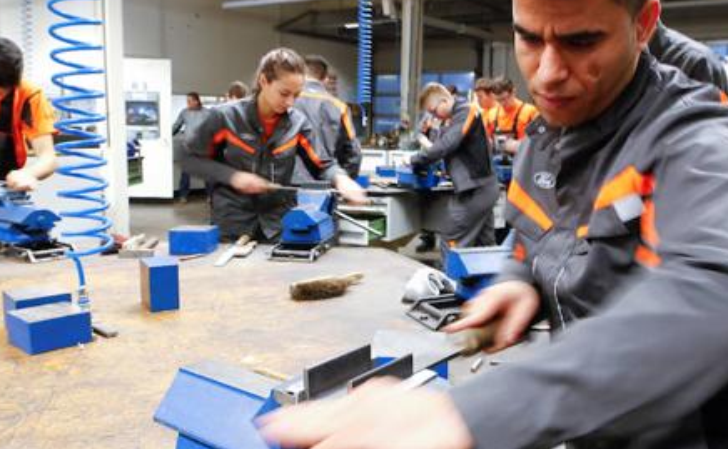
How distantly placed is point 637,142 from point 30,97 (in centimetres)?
253

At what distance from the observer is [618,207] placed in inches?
25.2

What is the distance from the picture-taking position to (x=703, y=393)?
460 mm

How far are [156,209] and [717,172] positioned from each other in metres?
8.38

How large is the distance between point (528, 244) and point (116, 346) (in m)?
0.94

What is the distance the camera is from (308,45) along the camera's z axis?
514 inches

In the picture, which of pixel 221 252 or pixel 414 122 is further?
pixel 414 122

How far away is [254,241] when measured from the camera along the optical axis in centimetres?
266

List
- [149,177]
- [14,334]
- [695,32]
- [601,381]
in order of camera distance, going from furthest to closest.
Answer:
[695,32], [149,177], [14,334], [601,381]

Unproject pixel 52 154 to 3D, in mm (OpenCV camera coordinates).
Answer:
(-1209, -272, 2510)

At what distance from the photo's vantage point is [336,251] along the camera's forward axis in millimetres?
2456

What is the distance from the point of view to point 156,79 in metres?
8.30

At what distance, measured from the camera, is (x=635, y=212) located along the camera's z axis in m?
0.62

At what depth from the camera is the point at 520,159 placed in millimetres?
995

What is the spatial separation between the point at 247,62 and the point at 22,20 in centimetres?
407

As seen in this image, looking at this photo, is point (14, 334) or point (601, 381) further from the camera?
point (14, 334)

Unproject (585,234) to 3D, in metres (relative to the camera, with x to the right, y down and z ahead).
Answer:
(0.24, 0.01, 0.70)

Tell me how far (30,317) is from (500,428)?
1191 millimetres

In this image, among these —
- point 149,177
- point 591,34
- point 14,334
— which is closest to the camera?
point 591,34

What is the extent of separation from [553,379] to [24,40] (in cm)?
922

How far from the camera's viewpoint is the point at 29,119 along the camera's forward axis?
8.47 feet

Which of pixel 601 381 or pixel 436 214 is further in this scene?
pixel 436 214

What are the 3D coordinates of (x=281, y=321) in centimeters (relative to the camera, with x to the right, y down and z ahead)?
(-20, 24, 161)
